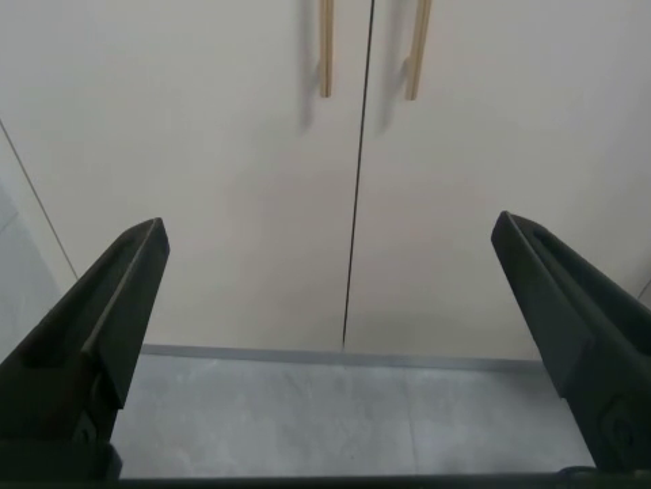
Query: Report the depth value at the spot at pixel <377, 270>. Tell me briefly.
Result: 21.7 in or so.
Query: Report the depth value at the spot at pixel <315, 230>. Tell me briefly.
Result: 20.1 in or so.
Query: Report the depth value at the grey floor at <274, 421>. Tell me briefly.
Result: 26.8 in or so.
Query: Report the depth value at the spot at pixel <555, 185>. Tell me briefly.
Result: 18.1 in or so.
